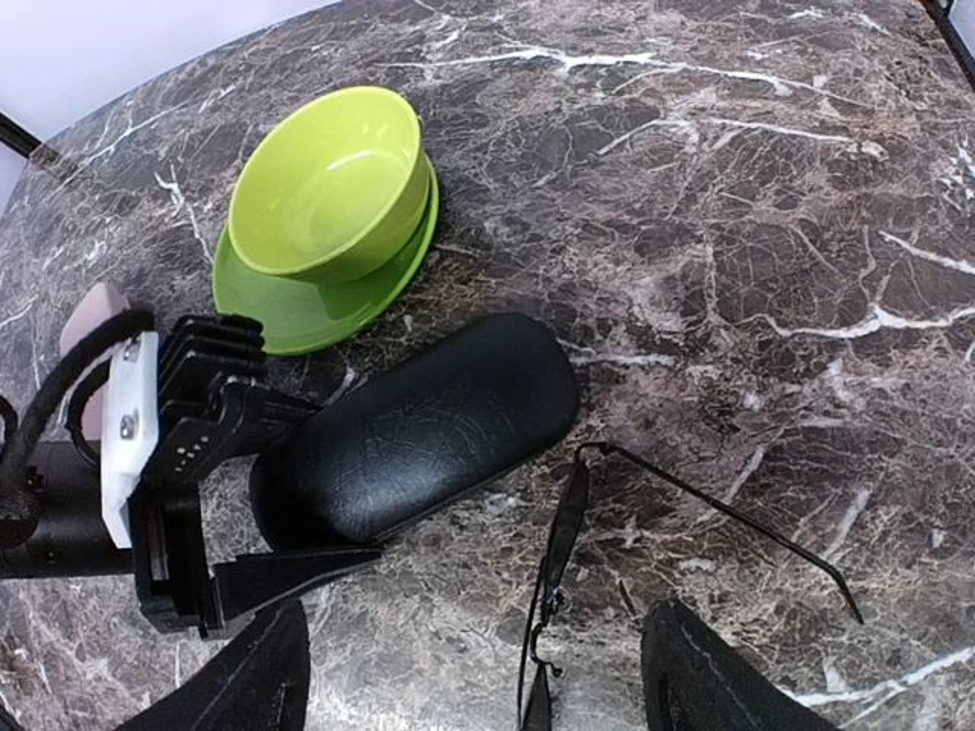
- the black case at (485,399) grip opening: 5.8 cm
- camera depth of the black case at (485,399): 20.3 cm
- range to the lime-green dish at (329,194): 28.4 cm
